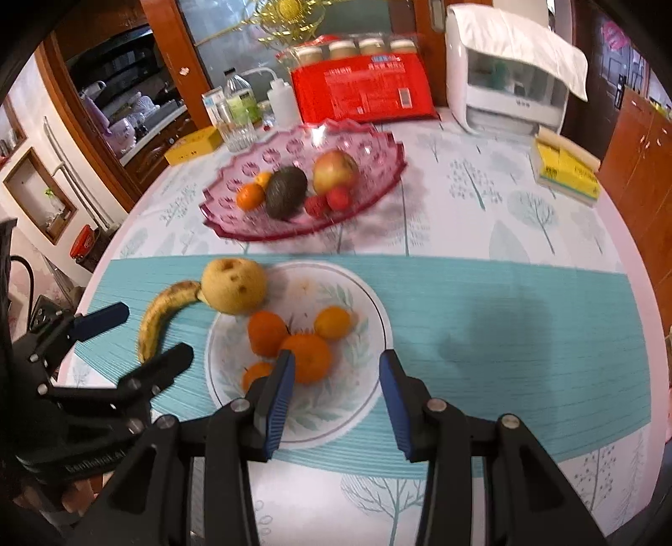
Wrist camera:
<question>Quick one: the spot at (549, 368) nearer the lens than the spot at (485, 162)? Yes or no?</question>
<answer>yes</answer>
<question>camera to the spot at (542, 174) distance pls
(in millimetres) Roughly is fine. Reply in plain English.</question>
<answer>Somewhere near 293 millimeters.</answer>
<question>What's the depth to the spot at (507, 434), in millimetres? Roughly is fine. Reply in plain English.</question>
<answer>Roughly 57 millimeters.</answer>
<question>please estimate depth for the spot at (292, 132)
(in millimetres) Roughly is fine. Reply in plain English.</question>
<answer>I'd estimate 374 millimeters.</answer>
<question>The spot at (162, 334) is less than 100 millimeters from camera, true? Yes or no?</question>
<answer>no</answer>
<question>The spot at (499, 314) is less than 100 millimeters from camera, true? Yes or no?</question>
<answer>no</answer>
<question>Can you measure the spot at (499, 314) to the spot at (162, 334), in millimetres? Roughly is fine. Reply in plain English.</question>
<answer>Approximately 408 millimeters.</answer>
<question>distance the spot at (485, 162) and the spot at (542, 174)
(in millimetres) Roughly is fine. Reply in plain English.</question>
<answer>About 108 millimeters.</answer>
